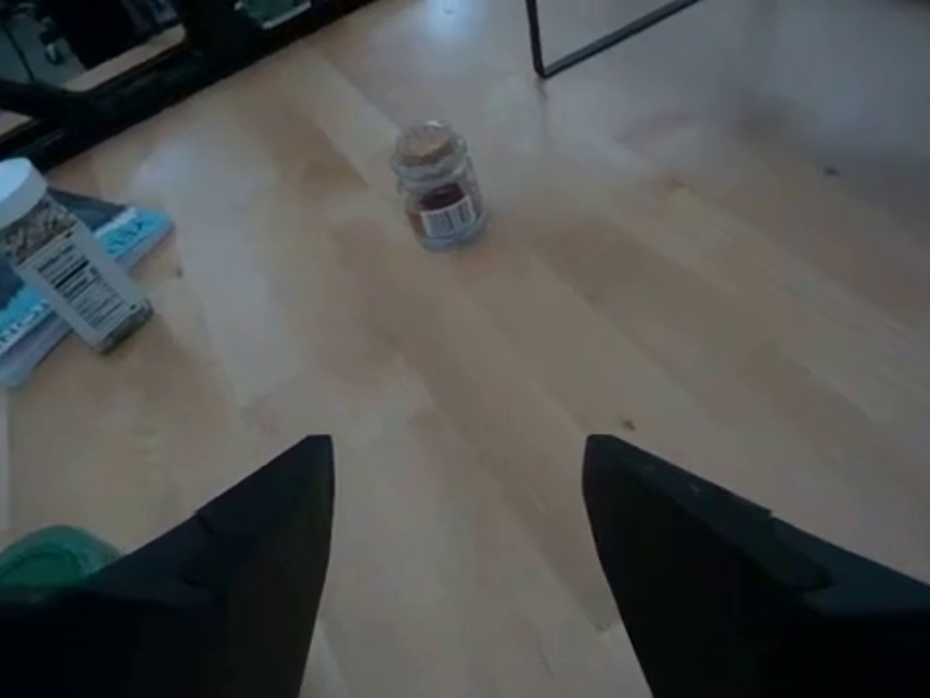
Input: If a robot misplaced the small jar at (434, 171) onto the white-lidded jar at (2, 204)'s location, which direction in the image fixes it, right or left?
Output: Right.
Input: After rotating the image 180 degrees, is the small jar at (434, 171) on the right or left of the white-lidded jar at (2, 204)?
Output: Left.
